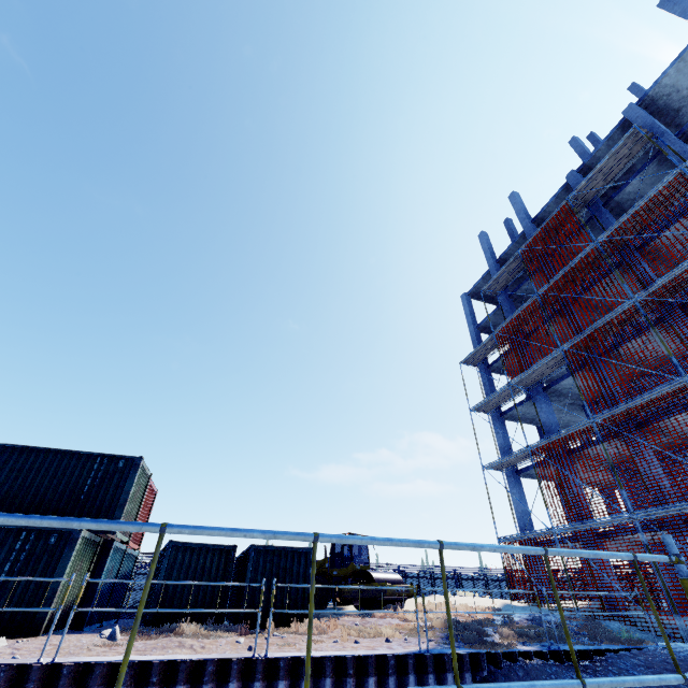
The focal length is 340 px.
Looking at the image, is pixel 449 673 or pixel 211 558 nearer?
pixel 449 673

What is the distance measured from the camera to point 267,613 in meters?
11.9

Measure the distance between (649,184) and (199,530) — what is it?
2635 centimetres

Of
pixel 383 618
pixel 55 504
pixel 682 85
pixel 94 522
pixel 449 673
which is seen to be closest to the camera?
pixel 94 522

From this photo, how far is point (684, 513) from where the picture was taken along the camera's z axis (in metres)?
13.1

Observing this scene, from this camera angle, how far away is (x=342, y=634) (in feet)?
35.1

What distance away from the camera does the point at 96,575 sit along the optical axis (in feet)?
38.2

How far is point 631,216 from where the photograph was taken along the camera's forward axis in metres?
16.3

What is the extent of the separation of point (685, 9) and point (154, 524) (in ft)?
98.8

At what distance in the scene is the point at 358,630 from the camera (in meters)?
10.8

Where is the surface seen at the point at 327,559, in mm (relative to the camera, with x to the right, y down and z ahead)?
(-851, 11014, 17578)

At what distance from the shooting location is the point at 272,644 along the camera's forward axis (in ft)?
30.3

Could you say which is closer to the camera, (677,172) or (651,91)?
(677,172)

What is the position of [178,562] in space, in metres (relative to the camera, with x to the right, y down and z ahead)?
(-5.86, 7.77, 12.21)

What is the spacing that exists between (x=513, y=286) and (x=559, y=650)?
88.1 ft

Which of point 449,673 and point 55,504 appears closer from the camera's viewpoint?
point 449,673

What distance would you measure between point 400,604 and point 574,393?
15936mm

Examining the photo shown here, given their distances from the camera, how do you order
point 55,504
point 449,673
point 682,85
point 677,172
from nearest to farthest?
point 449,673 < point 55,504 < point 677,172 < point 682,85

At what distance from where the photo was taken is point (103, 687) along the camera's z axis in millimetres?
6422

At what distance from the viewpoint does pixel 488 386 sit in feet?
84.9

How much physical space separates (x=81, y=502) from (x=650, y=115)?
32.0 meters

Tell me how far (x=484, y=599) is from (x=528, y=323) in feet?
50.6

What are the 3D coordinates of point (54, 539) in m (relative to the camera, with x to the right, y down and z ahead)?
(-8.40, 5.66, 9.98)
